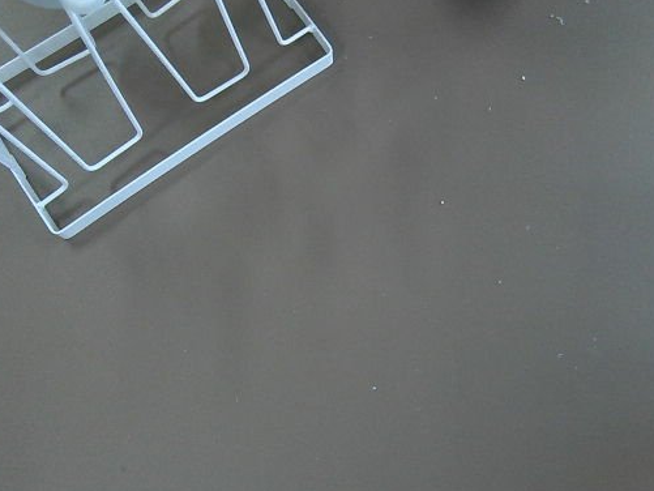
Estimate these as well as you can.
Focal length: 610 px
Operator: Would you say pixel column 638, row 295 lies more than 1 meter from where the camera is? True or false?
Robot: False
Operator: Any idea how far pixel column 114, row 468 is from pixel column 512, row 415?
Robot: Approx. 0.253 meters
Operator: depth from camera for pixel column 230, row 170
Robot: Approx. 0.428 meters
Operator: What's the depth of pixel column 644, row 457 in this frame?
Robot: Approx. 0.369 meters
Operator: camera to pixel column 294, row 58 distance pls
Robot: Approx. 0.444 meters
Operator: Can you estimate how far pixel column 294, row 58 is from pixel column 644, row 457?
Robot: Approx. 0.357 meters
